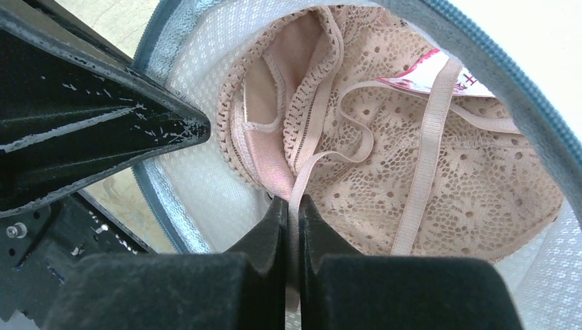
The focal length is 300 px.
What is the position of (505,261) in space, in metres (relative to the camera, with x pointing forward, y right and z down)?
(0.132, 0.093, 0.041)

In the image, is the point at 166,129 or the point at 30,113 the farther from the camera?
the point at 166,129

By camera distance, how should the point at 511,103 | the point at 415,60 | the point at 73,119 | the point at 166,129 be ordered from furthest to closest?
the point at 415,60
the point at 166,129
the point at 73,119
the point at 511,103

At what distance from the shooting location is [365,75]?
0.146 m

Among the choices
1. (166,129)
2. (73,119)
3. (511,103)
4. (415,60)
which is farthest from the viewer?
(415,60)

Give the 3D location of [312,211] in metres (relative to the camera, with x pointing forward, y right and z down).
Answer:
(0.117, 0.006, 0.016)

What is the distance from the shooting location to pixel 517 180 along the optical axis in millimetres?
130

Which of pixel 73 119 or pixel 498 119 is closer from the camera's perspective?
pixel 73 119

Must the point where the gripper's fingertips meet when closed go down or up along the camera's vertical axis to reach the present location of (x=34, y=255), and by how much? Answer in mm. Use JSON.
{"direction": "down", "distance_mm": 59}

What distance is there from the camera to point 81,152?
0.349 feet

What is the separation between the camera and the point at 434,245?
0.474 ft

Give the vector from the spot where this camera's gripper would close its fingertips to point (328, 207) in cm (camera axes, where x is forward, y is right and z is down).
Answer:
(0.3, 1.8, 0.4)

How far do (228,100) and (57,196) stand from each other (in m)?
0.073

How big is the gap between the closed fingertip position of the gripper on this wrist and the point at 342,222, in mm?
28

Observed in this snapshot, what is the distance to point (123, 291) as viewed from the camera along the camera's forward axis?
3.2 cm

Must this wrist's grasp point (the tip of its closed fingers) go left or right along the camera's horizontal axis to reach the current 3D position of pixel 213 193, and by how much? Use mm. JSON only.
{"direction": "left", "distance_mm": 38}

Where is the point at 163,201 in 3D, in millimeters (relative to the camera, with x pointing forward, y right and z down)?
(131, -59, 14)

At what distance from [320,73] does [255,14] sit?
0.041m

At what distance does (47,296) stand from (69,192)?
223 millimetres

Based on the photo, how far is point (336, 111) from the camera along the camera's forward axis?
14.8cm

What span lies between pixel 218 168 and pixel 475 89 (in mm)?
123

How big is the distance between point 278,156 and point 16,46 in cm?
9.5

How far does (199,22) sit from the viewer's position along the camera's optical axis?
10.3 cm

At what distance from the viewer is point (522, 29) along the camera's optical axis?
200mm

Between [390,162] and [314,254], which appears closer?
[314,254]

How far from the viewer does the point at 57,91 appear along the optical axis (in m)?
0.090

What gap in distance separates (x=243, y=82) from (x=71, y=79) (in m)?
0.062
